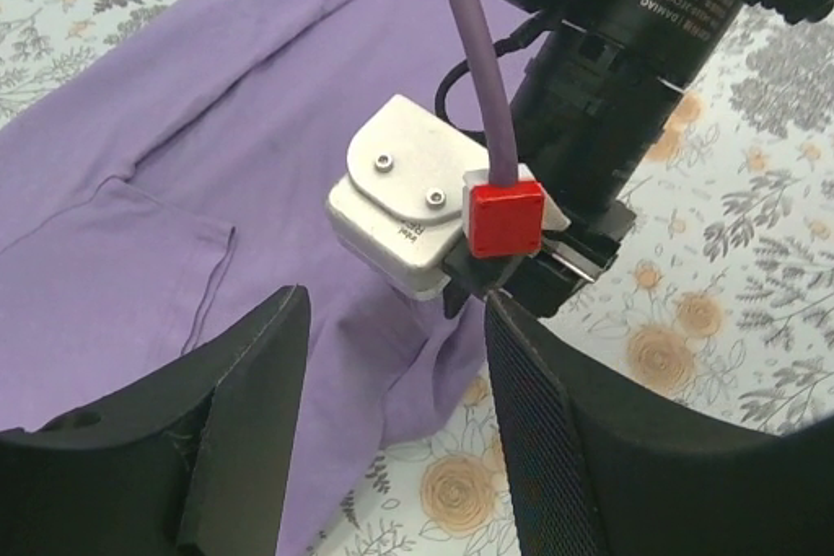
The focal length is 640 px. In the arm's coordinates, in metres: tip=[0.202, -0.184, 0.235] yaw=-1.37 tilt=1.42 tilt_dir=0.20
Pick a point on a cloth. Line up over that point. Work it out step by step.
Cloth: pixel (144, 204)
Going straight down, the gripper lands at: (369, 468)
Offset right in the picture ≈ -0.149 m
Offset up in the picture ≈ 0.159 m
Picture right, in the arm's axes = (cos(yaw), sin(yaw)) = (cos(-1.37), sin(-1.37)) = (0.199, -0.980)
Picture up, in the arm's axes = (-sin(yaw), cos(yaw)) = (0.980, 0.199)
Move = offset right * picture right + offset up * picture up = -0.149 * (0.199, -0.980) + 0.159 * (0.980, 0.199) = (0.126, 0.178) m
Goal = tip + move = (0.202, -0.184) + (0.126, 0.178) = (0.328, -0.006) m
Distance to move = sqrt(0.126^2 + 0.178^2) = 0.218 m
Lined up before the move (within 0.02 m)? 0.218 >= 0.02, so no
